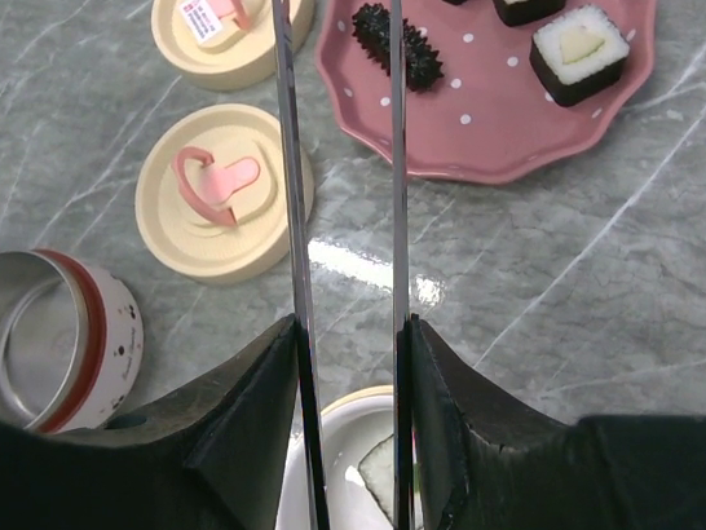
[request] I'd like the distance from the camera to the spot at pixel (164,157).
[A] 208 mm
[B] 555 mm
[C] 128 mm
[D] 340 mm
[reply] D
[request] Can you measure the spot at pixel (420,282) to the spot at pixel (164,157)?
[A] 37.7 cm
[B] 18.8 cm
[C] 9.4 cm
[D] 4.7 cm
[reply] B
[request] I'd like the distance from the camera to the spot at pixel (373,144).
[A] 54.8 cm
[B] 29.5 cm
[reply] B
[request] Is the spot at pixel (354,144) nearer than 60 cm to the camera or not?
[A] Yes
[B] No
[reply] A
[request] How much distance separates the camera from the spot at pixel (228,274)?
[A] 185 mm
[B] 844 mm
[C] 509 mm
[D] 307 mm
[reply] D
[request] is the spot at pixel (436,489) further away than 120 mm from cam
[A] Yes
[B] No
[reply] B
